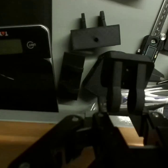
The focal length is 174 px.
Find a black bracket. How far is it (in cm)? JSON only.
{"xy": [127, 57], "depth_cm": 13.5}
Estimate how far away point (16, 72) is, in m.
0.270
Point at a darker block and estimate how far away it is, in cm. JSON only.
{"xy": [71, 75], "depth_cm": 28.1}
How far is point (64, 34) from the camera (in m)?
0.293
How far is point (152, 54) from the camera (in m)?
0.298
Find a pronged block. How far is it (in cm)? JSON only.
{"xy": [96, 36], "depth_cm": 26.5}
